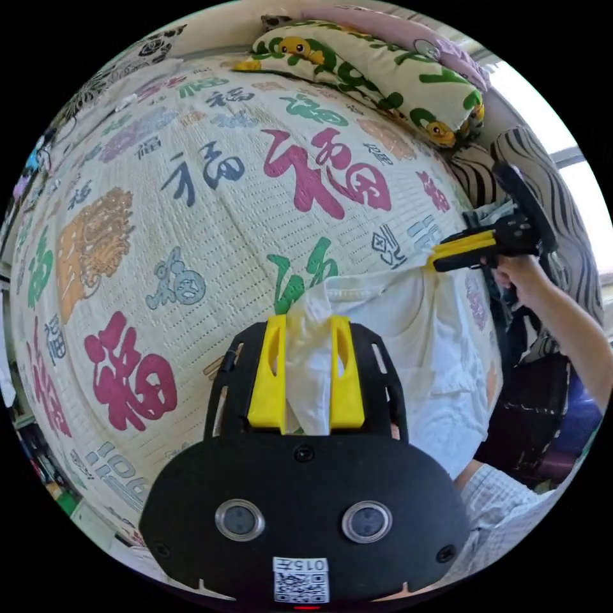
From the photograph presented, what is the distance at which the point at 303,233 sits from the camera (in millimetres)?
173

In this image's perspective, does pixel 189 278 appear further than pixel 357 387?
Yes

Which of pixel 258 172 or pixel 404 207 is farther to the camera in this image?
pixel 404 207

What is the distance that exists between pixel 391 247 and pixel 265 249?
157mm

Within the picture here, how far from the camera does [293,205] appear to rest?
0.569 ft

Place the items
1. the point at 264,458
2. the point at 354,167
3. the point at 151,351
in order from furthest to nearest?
the point at 354,167 > the point at 151,351 > the point at 264,458

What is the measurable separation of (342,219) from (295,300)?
112mm

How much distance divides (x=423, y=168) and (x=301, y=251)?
0.429 m

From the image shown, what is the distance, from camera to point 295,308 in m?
0.156

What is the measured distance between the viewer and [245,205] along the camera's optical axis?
158mm

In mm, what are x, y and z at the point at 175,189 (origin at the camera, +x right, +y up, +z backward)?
(-148, 138, -136)

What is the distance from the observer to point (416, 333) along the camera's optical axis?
0.207 metres

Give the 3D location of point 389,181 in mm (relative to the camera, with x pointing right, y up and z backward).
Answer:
(135, 219, -233)

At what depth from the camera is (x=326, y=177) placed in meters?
0.192

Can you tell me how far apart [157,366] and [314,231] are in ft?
0.671

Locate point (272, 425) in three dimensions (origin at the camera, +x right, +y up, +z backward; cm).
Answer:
(-1.4, -4.3, -6.0)

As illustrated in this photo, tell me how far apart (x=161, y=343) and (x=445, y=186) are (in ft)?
2.171

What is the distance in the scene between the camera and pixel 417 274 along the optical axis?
0.219 metres

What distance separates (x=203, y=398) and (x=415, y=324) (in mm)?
254

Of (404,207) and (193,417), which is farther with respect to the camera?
(404,207)

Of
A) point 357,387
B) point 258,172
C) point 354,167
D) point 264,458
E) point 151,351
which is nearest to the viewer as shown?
point 264,458

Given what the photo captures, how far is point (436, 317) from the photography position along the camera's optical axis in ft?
0.740

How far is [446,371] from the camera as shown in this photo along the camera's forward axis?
0.744ft
